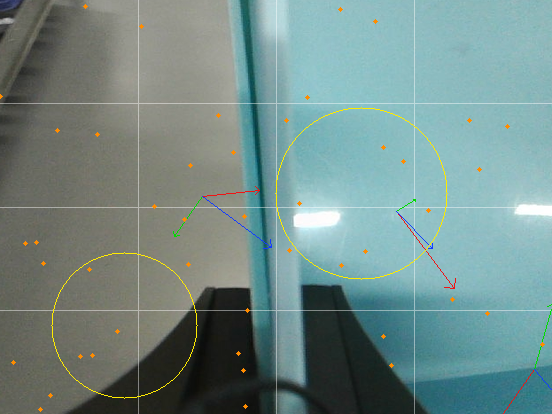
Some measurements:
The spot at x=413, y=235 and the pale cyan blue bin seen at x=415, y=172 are 2.5 cm apart.
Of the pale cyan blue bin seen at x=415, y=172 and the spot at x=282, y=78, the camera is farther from the pale cyan blue bin seen at x=415, y=172.
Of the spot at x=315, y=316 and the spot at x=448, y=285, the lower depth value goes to the spot at x=315, y=316.
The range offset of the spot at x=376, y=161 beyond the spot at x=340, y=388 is 10.4 cm.
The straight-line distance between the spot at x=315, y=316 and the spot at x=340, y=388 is 1.9 cm.
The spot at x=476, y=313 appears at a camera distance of 18.7 cm.
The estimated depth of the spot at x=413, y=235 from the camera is 17.8 cm.
